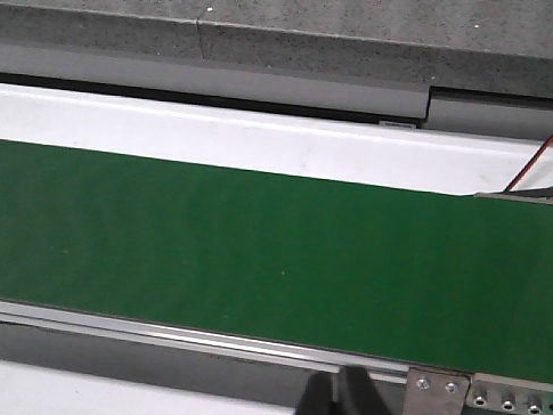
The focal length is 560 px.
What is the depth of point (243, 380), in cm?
35.2
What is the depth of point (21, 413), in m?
0.360
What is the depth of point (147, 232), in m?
0.375
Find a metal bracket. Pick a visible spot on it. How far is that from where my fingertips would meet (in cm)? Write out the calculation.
Where the fingertips would meet: pixel (347, 414), depth ≈ 11.7 cm
Metal bracket: pixel (433, 393), depth ≈ 31.7 cm
Ahead = object depth - fingertip depth = 31.7 - 11.7 = 20.0 cm
Right of the fingertips ≈ 5.4 cm
Down from the fingertips ≈ 4.3 cm
Total distance = √(ahead² + right² + down²) = √(20.0² + 5.4² + 4.3²) = 21.2 cm
